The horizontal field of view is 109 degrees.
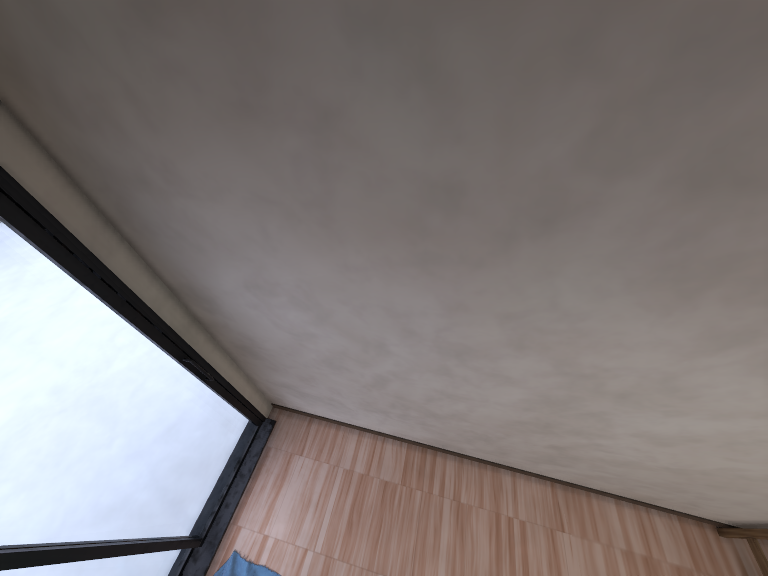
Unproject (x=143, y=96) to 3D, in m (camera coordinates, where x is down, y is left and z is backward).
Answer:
(-0.378, 0.474, -0.544)

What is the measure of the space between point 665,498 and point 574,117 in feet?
7.851

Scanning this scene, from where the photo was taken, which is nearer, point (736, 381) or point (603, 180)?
point (603, 180)

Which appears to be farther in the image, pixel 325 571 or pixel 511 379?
pixel 325 571

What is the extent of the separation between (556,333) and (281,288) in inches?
33.79

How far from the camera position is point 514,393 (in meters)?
1.104

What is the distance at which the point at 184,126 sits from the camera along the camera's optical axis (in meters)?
0.571

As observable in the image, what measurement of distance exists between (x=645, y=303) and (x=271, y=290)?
3.420 feet

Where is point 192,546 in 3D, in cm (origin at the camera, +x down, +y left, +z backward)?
(148.7, 110.2, -158.7)

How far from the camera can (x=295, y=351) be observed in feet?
4.289

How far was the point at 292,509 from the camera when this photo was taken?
5.963ft

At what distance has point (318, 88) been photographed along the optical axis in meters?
0.462

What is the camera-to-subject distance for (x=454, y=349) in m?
0.965

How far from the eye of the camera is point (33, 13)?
1.571 feet

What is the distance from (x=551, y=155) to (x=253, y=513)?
8.003 feet

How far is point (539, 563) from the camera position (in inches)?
65.54

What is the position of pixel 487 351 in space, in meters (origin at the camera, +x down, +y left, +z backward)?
(0.213, -0.348, -0.926)

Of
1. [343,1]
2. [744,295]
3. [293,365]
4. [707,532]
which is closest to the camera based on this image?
[343,1]

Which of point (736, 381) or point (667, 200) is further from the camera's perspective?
point (736, 381)

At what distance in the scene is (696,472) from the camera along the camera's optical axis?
4.129ft

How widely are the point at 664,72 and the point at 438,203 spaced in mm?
343

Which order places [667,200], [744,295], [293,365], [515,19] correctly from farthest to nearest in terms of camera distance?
[293,365], [744,295], [667,200], [515,19]

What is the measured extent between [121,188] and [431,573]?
2.370 m
